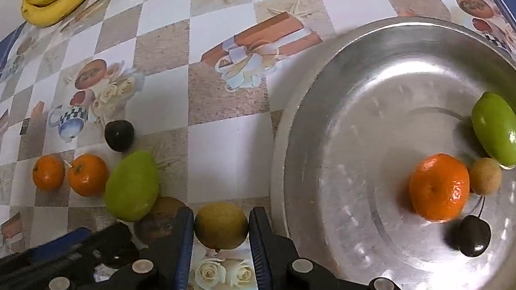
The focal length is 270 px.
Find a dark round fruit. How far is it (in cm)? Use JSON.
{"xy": [119, 133], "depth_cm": 21.5}
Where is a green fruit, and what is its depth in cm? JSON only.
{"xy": [134, 183], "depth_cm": 17.8}
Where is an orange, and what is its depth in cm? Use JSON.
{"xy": [89, 169], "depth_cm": 20.3}
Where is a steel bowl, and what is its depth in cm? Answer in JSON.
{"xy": [391, 95], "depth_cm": 16.4}
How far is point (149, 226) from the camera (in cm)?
19.7
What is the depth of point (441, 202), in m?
0.108
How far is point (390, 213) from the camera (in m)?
0.143
